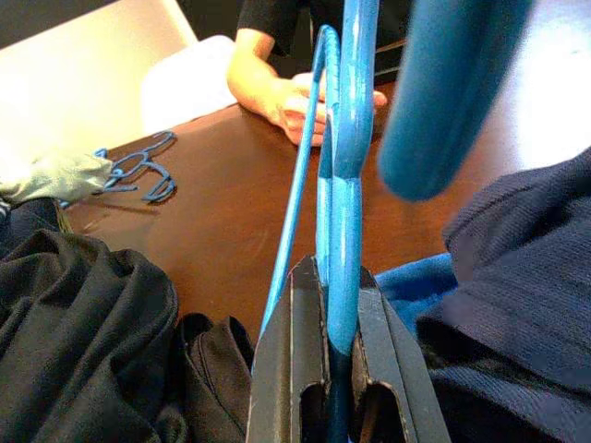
The camera is separated from pixel [469, 56] by 63 mm.
Of pixel [537, 264] and pixel [371, 307], the one in front from the camera's view is pixel [371, 307].
The camera sees pixel [301, 321] at a depth of 75 mm.
Along the optical axis, pixel [128, 357] is offset behind pixel [295, 276] by 83 mm.
The camera depth at pixel [492, 318] is 104 mm.
The direct distance between pixel [537, 264] and pixel [295, 276] works out to 68 mm.
